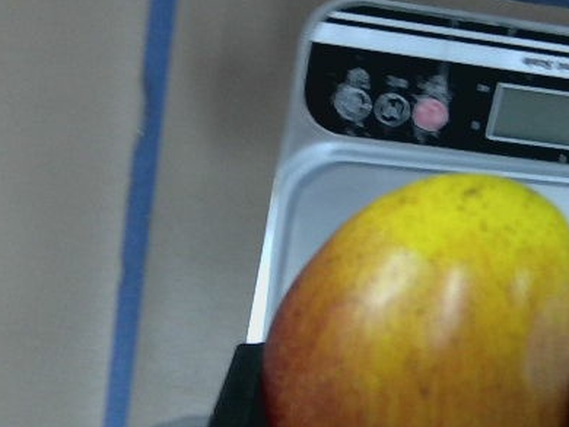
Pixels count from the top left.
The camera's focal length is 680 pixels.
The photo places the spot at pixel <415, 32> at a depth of 23.4 centimeters.
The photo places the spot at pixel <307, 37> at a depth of 23.5 centimeters.
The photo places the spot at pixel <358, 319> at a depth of 13.1 centimeters.
